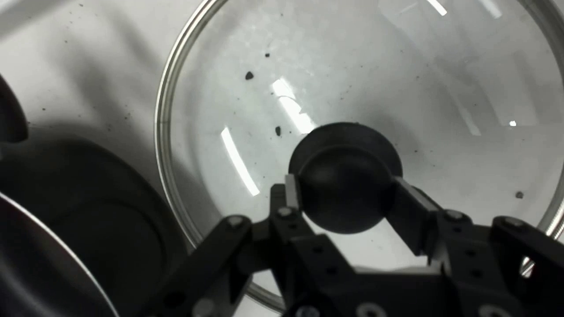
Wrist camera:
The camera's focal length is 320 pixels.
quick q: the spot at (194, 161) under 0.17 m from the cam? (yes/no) No.
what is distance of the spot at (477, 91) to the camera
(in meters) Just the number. 0.202
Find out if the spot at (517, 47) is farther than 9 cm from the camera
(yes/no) Yes.
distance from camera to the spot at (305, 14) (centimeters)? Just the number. 20.6
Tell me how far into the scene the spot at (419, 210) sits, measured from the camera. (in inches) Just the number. 5.3
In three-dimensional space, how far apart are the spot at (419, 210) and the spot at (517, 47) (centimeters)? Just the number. 13.3
